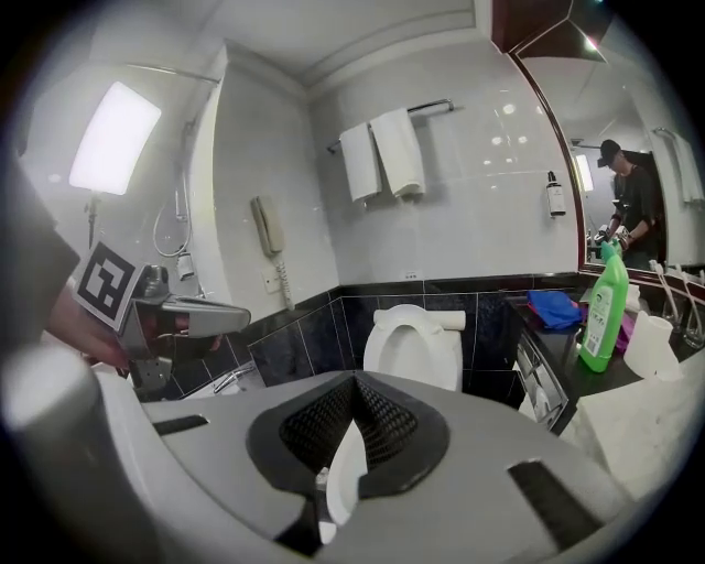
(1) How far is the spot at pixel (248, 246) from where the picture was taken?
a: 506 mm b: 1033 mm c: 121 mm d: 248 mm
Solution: a
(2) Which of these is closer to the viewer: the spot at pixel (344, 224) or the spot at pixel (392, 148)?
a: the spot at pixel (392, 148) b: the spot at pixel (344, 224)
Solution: a
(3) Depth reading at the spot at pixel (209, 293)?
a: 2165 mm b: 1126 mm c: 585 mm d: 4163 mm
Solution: c
